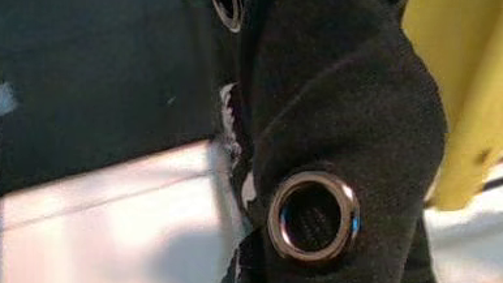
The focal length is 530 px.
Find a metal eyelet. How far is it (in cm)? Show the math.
Position in the image: (280, 231)
Opposite edges: (267, 217), (359, 217)
Size in pixels = 359 - 267 = 92 px
Physical size ≈ 1.2 cm
Depth = focal length * physical size / size in pixels = 530 * 1.2 / 92 = 6.9 cm
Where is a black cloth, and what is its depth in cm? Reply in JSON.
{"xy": [335, 95], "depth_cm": 7.1}
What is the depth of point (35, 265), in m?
0.850
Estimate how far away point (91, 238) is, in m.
0.874
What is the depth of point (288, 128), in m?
0.075
